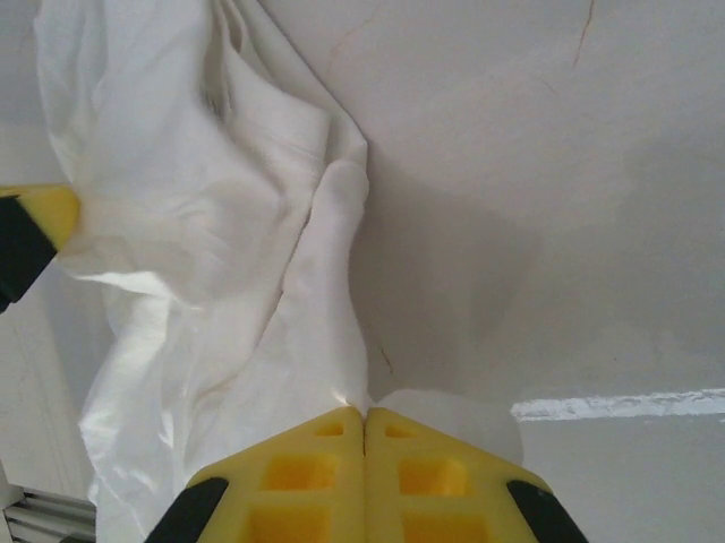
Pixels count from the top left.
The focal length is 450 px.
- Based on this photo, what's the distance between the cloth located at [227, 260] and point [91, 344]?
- ~0.251 m
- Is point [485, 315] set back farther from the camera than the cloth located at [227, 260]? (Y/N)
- N
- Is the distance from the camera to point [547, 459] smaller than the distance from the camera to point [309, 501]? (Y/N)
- N
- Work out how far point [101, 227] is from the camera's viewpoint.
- ~0.256 m
